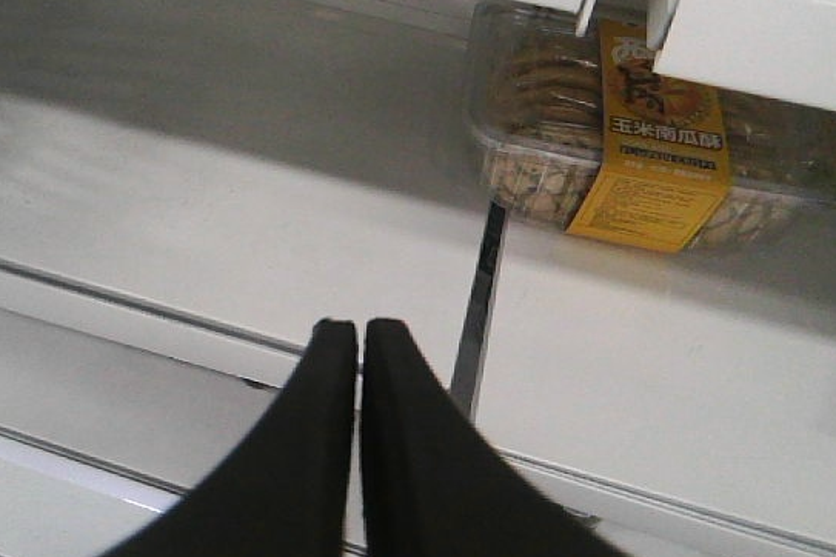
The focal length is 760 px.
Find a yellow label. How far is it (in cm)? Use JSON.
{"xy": [662, 182], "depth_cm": 43.3}
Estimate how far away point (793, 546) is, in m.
0.39
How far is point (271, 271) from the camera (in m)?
0.47
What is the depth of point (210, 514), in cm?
6.7
